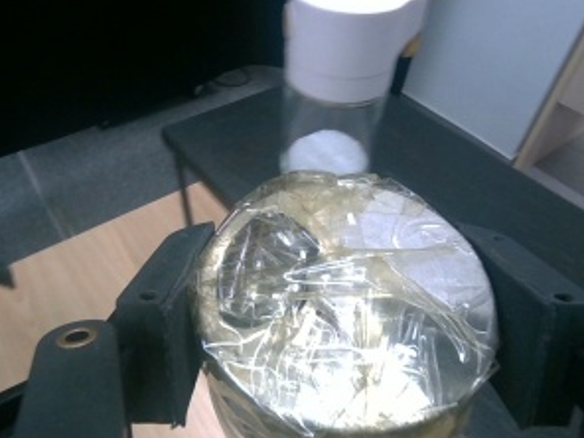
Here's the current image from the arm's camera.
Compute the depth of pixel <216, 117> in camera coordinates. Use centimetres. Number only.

40

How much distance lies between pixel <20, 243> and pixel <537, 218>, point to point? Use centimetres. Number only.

150

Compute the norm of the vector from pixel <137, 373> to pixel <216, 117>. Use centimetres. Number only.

35

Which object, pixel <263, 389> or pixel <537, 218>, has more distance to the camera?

pixel <537, 218>

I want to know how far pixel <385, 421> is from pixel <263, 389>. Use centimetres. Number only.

2

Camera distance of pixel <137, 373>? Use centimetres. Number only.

7

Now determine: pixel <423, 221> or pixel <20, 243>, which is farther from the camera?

pixel <20, 243>

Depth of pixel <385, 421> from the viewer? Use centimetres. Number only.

7

